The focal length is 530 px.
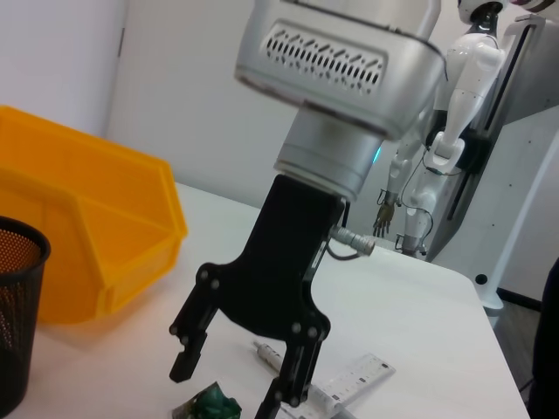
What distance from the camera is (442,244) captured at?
2053 millimetres

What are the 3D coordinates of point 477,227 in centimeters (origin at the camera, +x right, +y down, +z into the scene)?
(76.0, 5.9, 200.1)

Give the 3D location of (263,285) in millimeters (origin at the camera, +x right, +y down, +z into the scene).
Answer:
(-6, 41, 298)

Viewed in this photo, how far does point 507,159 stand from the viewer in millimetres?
1907

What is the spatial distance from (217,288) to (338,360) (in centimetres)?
22.1

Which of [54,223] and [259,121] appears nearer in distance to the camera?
[54,223]

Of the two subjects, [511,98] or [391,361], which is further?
[511,98]

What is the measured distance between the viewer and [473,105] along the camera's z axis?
5.772 feet

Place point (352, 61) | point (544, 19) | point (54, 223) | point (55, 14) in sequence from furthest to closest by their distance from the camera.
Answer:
point (544, 19) > point (55, 14) > point (54, 223) > point (352, 61)

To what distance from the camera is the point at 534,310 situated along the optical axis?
113.29 inches

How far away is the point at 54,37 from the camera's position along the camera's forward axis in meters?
0.659

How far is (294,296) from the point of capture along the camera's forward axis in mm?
293

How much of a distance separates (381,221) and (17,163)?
2085 mm

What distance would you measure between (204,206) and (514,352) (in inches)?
80.08

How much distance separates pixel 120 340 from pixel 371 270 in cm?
38.0

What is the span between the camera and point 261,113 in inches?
32.46

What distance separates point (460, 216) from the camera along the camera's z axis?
2.010m
